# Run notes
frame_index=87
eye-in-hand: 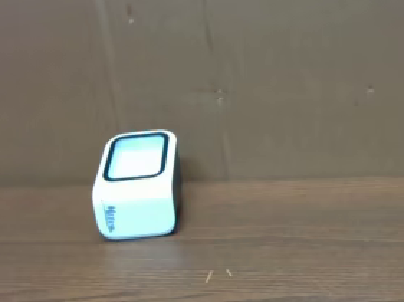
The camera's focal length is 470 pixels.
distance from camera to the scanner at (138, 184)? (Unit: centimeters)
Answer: 51.6 cm
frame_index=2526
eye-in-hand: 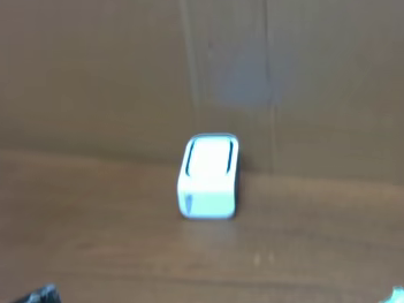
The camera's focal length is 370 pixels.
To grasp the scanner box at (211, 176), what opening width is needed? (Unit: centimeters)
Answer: 9.5 cm
